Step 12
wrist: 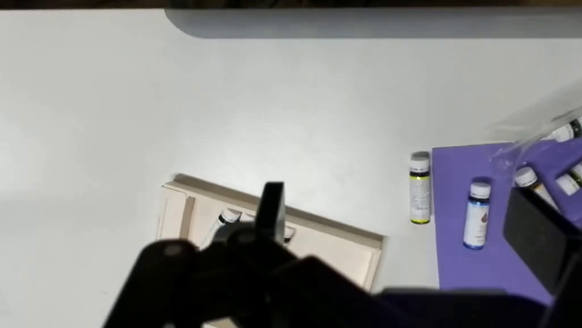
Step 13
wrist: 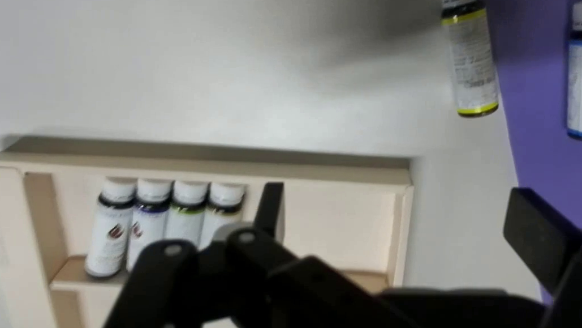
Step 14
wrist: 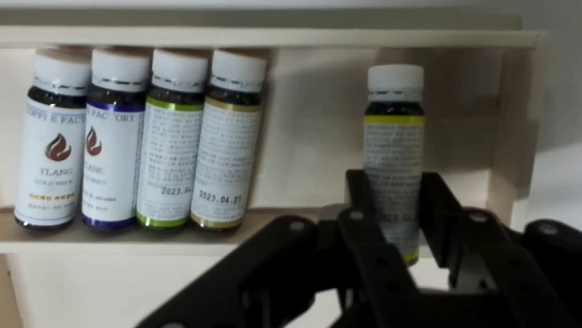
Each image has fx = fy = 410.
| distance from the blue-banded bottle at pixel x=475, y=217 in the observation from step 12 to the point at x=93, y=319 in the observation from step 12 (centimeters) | 56.0 |
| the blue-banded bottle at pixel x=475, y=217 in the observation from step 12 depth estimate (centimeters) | 46.9 |
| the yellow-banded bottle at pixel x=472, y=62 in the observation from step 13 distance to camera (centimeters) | 22.6 |
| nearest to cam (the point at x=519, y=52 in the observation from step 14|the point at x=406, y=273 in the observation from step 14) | point at x=406, y=273 in the observation from step 14 |
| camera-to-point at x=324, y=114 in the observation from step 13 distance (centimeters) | 26.7 |
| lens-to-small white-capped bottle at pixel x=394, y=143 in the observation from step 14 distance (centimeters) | 15.1 |
